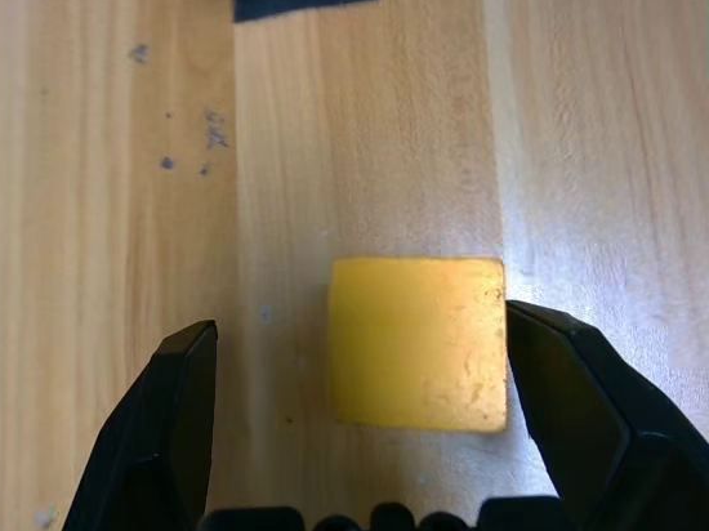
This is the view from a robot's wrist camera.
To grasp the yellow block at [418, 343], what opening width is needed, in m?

0.038

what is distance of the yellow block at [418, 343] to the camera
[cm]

11.2

